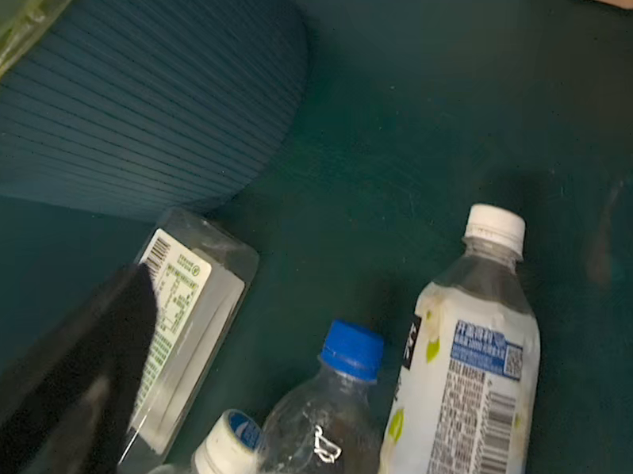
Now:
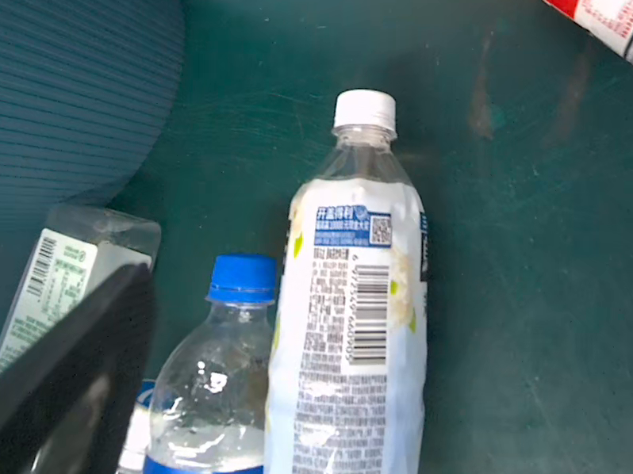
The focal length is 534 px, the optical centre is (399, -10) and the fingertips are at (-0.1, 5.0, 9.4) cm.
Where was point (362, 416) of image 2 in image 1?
out of view
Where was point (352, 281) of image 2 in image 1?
[484, 406]
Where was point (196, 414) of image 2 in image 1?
out of view
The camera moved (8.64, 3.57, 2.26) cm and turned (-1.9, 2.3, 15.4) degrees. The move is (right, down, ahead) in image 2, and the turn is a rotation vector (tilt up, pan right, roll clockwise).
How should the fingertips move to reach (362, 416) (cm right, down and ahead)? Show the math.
In image 1: out of view, so can't triangulate
Depth by eye ~ 18.9 cm
Right of the camera ~ -1.3 cm
Down from the camera ~ 14.2 cm
Offset = (right, down, depth) - fingertips = (-1.3, 14.2, 18.9) - (-0.1, 5.0, 9.4) = (-1.2, 9.2, 9.5) cm
Would the fingertips close on that exact spot? no
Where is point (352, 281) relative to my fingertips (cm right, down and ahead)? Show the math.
In image 1: (484, 406)
Lens distortion: small
Corrected for the turn = (484, 406) rotated by (1.9, -2.3, -15.4) degrees = (562, 342)
Shift in x = 562 - 352 = 210 px
Pixels from centre = 562 - 399 = 163 px
Depth = (focal length * move right - pixels from centre * move ahead) / shift = (534 * 8.64 - 163 * 2.26) / 210 = (4613.76 - 368.38) / 210 = 4245.38 / 210 = 20.2 cm
Right of the camera ~ -1.8 cm
Down from the camera ~ 10.4 cm
Offset = (right, down, depth) - fingertips = (-1.8, 10.4, 20.2) - (-0.1, 5.0, 9.4) = (-1.7, 5.4, 10.8) cm
Would the fingertips close on that exact spot? no
